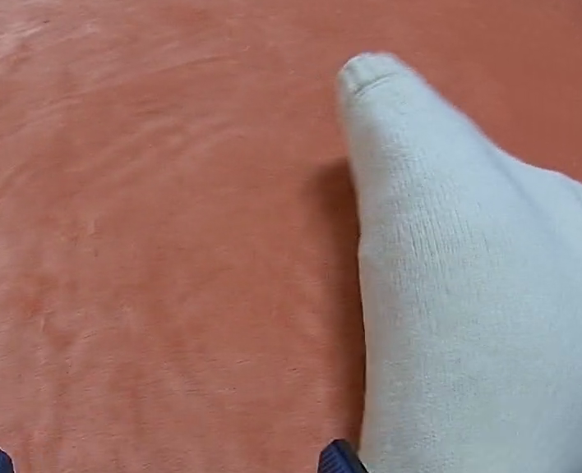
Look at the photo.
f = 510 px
Question: Who's closer to the camera, pixel (x=156, y=346) or pixel (x=237, y=163)?
Answer: Pixel (x=156, y=346)

Question: Along the viewing direction, how far away is pixel (x=555, y=300)?
Answer: About 20.6 cm

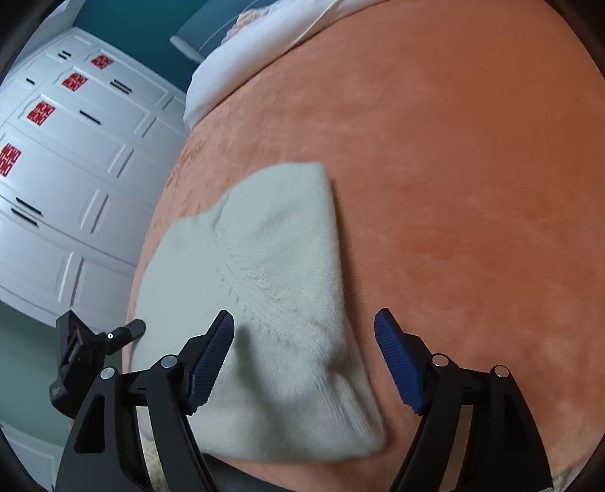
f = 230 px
Question: Who's closer to the camera, pixel (x=444, y=257) or pixel (x=182, y=207)?
Answer: Pixel (x=444, y=257)

Question: Along the viewing direction, how far away is pixel (x=441, y=249)?
Answer: About 12.1 cm

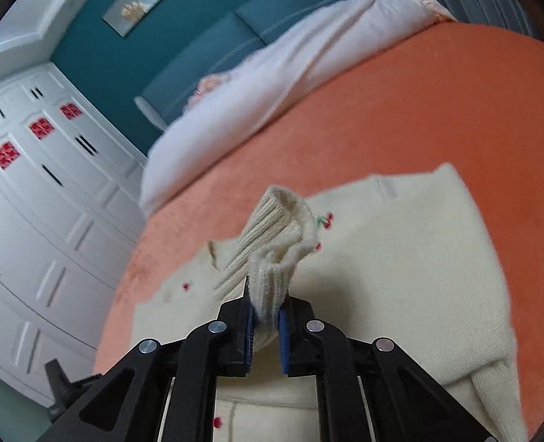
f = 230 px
Question: Who's closer to the camera, pixel (x=90, y=170) or pixel (x=313, y=295)?
Answer: Pixel (x=313, y=295)

Question: Along the viewing direction, how far away is pixel (x=390, y=76)?
Answer: About 38.8 cm

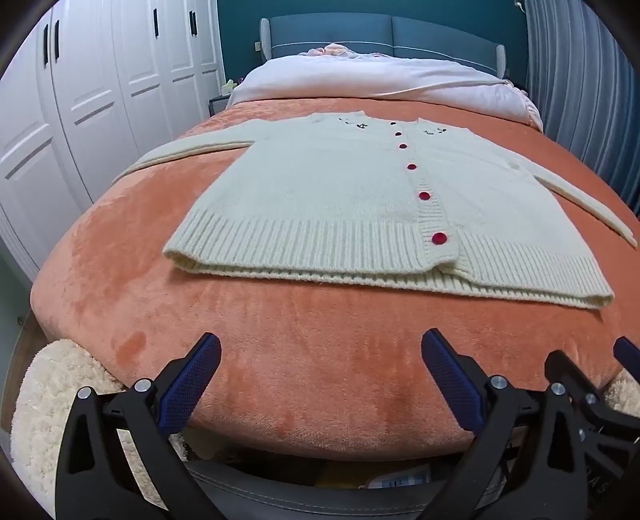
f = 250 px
Question: Who's closer to the camera, pixel (x=500, y=242) or pixel (x=479, y=138)?
Answer: Pixel (x=500, y=242)

Question: Along the viewing direction, how far away is pixel (x=380, y=436)?
Answer: About 9.9 cm

